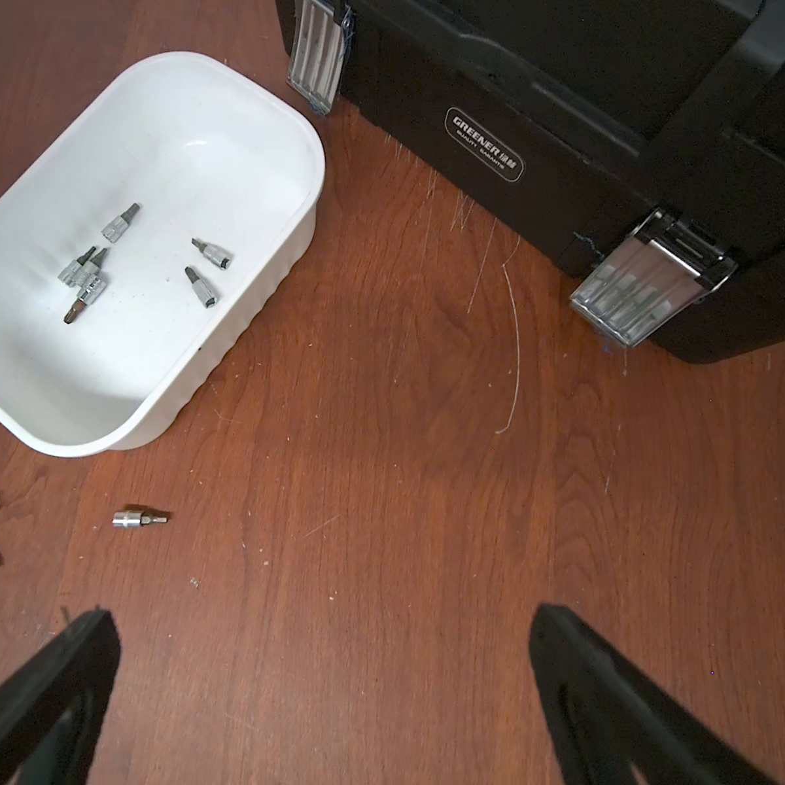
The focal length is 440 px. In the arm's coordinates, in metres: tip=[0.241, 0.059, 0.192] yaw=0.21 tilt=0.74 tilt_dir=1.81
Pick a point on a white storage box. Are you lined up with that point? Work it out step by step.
White storage box: at (184, 140)
Going straight down, the gripper lands at: (341, 563)
Gap right in the picture ≈ -0.123 m
Gap up in the picture ≈ 0.293 m
Picture right, in the arm's axes = (cos(yaw), sin(yaw)) = (cos(0.21), sin(0.21)) = (0.978, 0.208)
Picture up, in the arm's axes = (-sin(yaw), cos(yaw)) = (-0.208, 0.978)
Move = gap right × picture right + gap up × picture up = -0.123 × (0.978, 0.208) + 0.293 × (-0.208, 0.978) = (-0.181, 0.261) m
Goal = tip + move = (0.241, 0.059) + (-0.181, 0.261) = (0.060, 0.320) m
Length of the move = √((-0.181)² + 0.261²) = 0.318 m
Lined up (within 0.02 m)? 0.318 ≥ 0.02, so no
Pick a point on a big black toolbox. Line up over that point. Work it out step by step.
Big black toolbox: at (777, 118)
Going straight down, the gripper lands at: (341, 563)
Gap right in the picture ≈ 0.166 m
Gap up in the picture ≈ 0.159 m
Picture right, in the arm's axes = (cos(yaw), sin(yaw)) = (cos(0.21), sin(0.21)) = (0.978, 0.208)
Picture up, in the arm's axes = (-sin(yaw), cos(yaw)) = (-0.208, 0.978)
Move = gap right × picture right + gap up × picture up = 0.166 × (0.978, 0.208) + 0.159 × (-0.208, 0.978) = (0.129, 0.190) m
Goal = tip + move = (0.241, 0.059) + (0.129, 0.190) = (0.370, 0.249) m
Length of the move = √(0.129² + 0.190²) = 0.230 m
Lined up before moving (within 0.02 m)? 0.230 ≥ 0.02, so no
